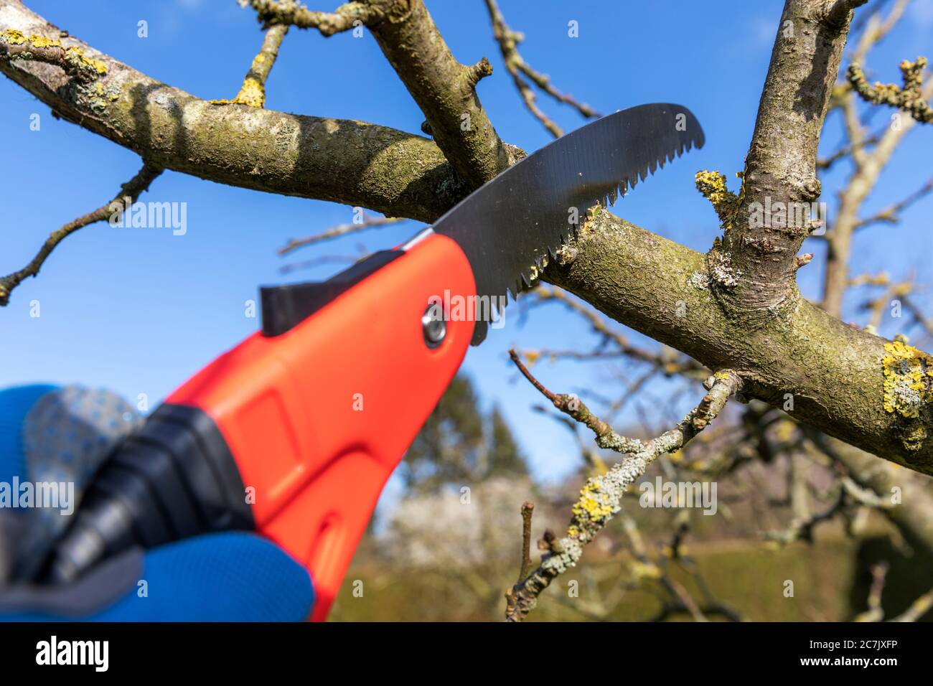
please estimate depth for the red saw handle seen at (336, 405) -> 324 millimeters
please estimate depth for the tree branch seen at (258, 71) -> 489 millimeters
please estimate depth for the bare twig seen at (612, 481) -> 365 millimeters
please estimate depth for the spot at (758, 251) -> 405 millimeters
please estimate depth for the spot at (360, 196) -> 426 millimeters
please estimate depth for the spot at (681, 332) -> 414 millimeters
